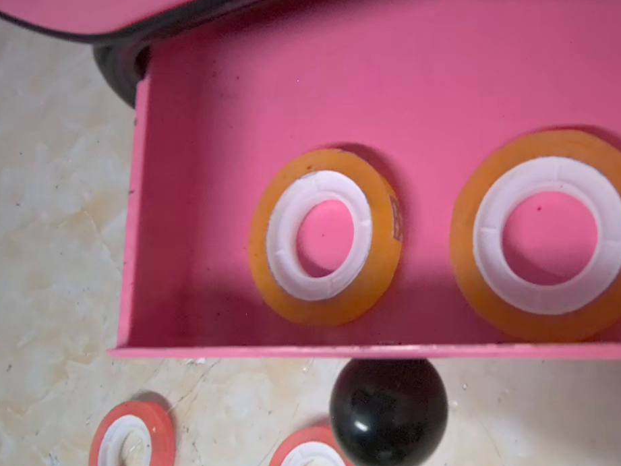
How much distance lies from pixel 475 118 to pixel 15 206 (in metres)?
0.387

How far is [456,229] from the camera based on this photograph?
0.419ft

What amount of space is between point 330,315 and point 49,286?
0.281 m

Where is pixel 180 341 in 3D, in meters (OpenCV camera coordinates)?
(-0.042, 0.035, 0.164)

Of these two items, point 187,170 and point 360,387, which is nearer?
point 360,387

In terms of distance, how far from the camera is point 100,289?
0.331m

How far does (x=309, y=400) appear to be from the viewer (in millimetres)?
223

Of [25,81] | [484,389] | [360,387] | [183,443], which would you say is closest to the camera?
[360,387]

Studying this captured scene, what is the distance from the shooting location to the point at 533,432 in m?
0.162

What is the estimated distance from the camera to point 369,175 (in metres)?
0.145

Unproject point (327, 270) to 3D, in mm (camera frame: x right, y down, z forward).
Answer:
(7, 12, 152)

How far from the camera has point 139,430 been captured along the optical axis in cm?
27.1

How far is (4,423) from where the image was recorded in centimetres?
34.1

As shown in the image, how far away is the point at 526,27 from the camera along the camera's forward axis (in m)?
0.129

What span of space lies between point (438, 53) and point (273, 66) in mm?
60

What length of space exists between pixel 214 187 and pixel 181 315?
4.3cm

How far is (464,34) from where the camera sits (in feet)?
0.455

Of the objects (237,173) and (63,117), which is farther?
(63,117)

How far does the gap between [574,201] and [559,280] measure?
21 millimetres

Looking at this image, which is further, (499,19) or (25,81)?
(25,81)

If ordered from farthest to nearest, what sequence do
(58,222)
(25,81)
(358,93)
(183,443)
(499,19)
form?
(25,81) > (58,222) > (183,443) > (358,93) > (499,19)

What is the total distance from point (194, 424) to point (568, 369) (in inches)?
7.65

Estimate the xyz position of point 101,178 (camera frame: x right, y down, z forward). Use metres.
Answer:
(-0.140, -0.033, 0.366)
